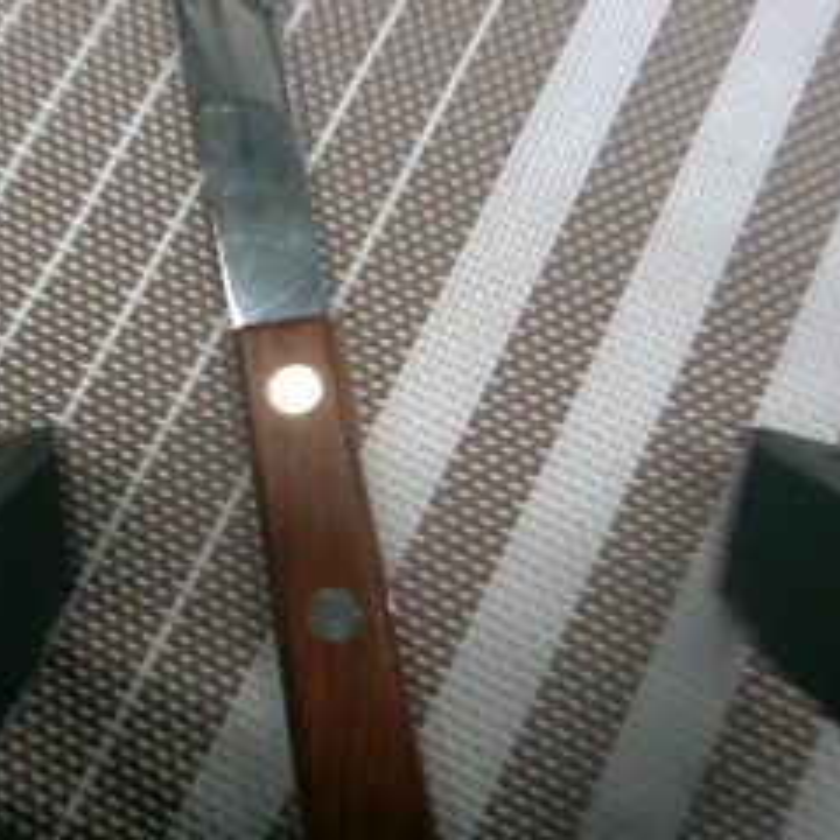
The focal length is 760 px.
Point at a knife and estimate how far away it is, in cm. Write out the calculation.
Pixel: (309, 526)
Endpoints: (248, 430), (352, 410)
Size in the image = sqrt((352 - 248)^2 + (430 - 410)^2) = 106 px
Real size: about 1.2 cm
Distance from the camera = focal length * real size / size in the image = 760 * 1.2 / 106 = 8.6 cm
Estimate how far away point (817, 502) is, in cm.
7.3
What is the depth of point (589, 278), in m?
0.104
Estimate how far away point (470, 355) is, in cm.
10.3
